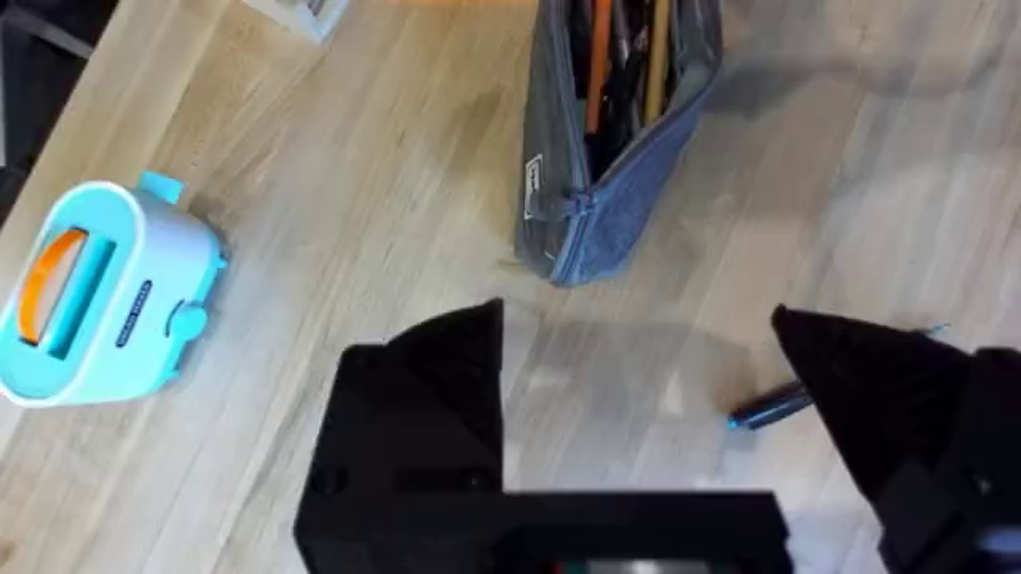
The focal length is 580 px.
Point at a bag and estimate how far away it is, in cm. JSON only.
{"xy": [583, 190], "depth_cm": 30.7}
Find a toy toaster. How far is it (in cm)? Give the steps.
Position in the image: (104, 313)
Edges: (63, 403), (168, 179)
Size in pixels = sqrt((168 - 63)**2 + (403 - 179)**2) = 247 px
True size ~ 14.3 cm
Distance from the camera = focal length * true size / size in pixels = 580 * 14.3 / 247 = 33.6 cm
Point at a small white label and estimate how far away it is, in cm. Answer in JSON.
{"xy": [533, 168], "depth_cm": 35.7}
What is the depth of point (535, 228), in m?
0.352
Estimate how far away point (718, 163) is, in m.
0.396
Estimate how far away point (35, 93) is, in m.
1.219
